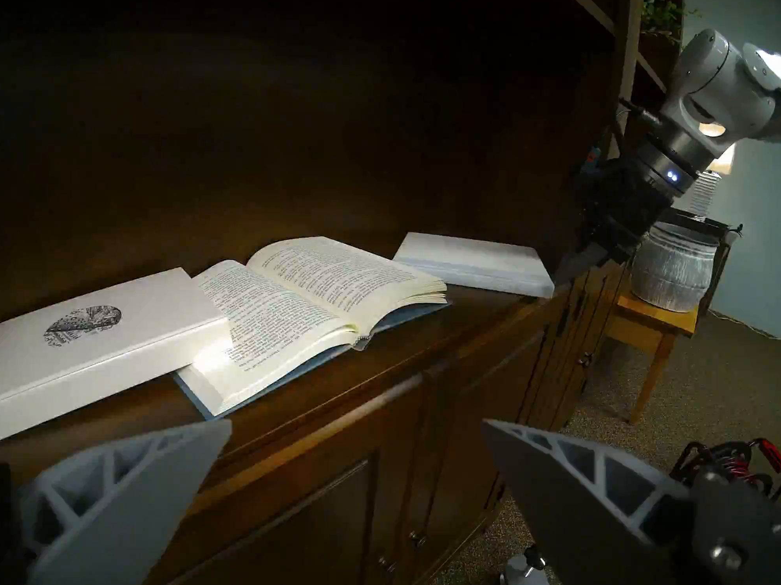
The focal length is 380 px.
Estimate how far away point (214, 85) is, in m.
0.414
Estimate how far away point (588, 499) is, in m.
0.066
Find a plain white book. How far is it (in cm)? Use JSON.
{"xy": [461, 260], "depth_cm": 59.6}
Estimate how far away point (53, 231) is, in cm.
36.0
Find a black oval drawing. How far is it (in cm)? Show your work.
Pixel: (92, 319)
Opposite edges: (43, 336), (119, 309)
Apparent size = sqrt((119 - 43)^2 + (336 - 309)^2) = 81 px
Physical size: about 7.4 cm
Distance = focal length * physical size / apparent size = 380 * 7.4 / 81 = 34.7 cm
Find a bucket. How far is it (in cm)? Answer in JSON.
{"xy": [673, 263], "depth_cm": 116.9}
